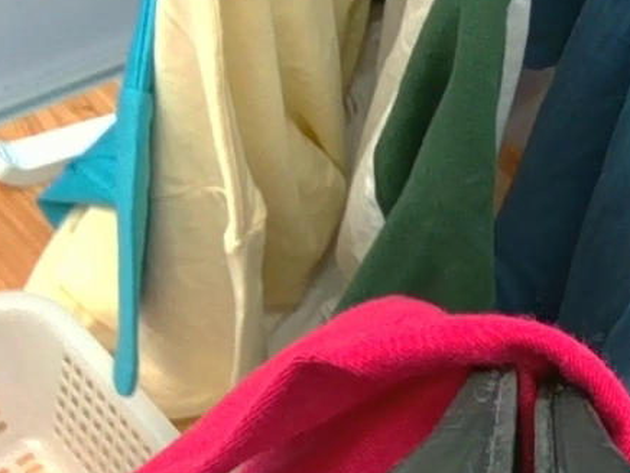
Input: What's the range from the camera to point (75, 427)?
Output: 59.2 cm.
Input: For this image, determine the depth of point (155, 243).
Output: 47.5 cm.
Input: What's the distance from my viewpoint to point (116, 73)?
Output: 88.9 cm.
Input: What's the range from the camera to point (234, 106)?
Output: 40.3 cm.
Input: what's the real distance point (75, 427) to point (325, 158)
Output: 21.8 cm.
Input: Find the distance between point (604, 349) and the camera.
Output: 39.6 cm.
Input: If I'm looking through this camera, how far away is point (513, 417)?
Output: 11.5 cm.
